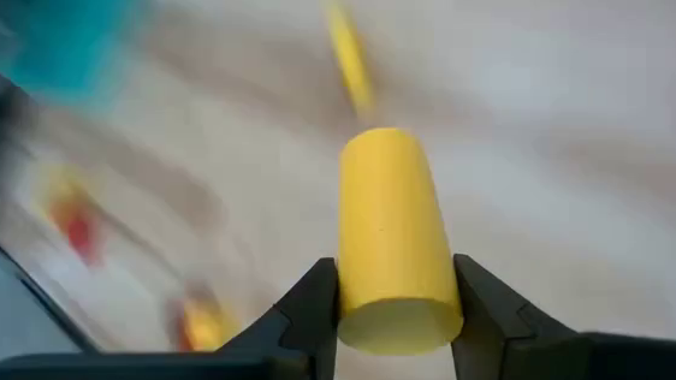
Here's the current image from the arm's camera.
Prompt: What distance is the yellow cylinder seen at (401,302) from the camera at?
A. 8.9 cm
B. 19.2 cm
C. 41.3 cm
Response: A. 8.9 cm

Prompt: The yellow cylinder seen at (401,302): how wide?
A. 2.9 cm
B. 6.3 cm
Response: A. 2.9 cm

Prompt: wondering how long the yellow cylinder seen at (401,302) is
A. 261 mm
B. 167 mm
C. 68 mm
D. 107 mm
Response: C. 68 mm

